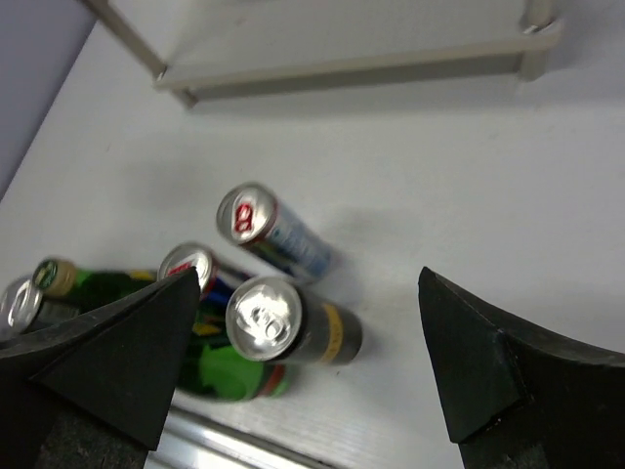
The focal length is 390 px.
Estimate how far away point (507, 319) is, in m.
0.094
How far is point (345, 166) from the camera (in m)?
0.441
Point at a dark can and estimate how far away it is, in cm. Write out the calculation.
Position in the image: (278, 321)
Edges: (292, 361), (296, 285)
Size in pixels = sqrt((296 - 292)**2 + (361 - 285)**2) = 76 px
Real size ~ 4.8 cm
Distance = focal length * real size / size in pixels = 390 * 4.8 / 76 = 24.6 cm
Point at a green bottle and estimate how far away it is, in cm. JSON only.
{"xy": [83, 288], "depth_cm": 29.4}
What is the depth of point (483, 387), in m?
0.089
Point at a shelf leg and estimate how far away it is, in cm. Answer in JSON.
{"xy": [144, 59], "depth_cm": 49.9}
